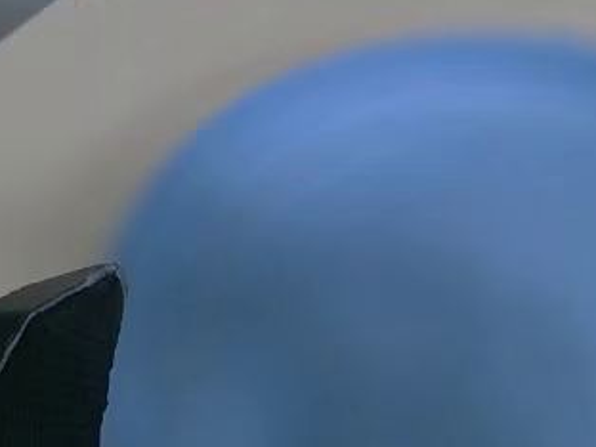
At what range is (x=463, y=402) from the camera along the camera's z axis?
0.504ft

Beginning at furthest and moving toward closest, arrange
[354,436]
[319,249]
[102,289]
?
[319,249]
[354,436]
[102,289]

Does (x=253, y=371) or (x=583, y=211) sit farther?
(x=583, y=211)

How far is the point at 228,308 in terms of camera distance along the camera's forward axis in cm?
16.8

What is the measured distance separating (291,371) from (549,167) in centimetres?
9.4

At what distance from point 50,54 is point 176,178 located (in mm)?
88

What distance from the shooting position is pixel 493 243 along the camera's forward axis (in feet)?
0.608

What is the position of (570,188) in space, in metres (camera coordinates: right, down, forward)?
(0.072, -0.009, 0.197)

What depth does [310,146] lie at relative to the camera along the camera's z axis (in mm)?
200

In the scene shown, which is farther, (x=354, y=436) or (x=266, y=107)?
(x=266, y=107)

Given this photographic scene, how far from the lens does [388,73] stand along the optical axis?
0.212m

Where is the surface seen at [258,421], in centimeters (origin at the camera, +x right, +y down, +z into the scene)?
(-0.8, 3.9, 15.0)

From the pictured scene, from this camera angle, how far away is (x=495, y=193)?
0.646 feet

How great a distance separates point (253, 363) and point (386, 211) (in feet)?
0.188

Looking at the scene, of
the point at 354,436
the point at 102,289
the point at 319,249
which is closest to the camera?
the point at 102,289

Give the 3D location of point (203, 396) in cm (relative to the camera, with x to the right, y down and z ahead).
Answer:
(-1.9, 3.5, 15.2)

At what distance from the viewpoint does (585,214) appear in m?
0.190

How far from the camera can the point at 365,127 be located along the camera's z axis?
0.208m

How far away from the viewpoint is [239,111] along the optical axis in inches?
7.79

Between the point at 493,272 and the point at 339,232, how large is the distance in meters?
0.039

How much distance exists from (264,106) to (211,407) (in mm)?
84

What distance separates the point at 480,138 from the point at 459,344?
70mm

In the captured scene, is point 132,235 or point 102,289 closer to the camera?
point 102,289
